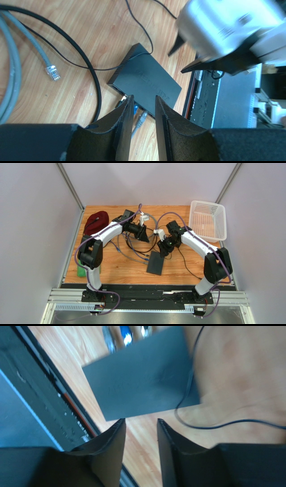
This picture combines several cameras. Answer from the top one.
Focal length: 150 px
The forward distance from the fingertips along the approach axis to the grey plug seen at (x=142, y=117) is 0.051 meters.
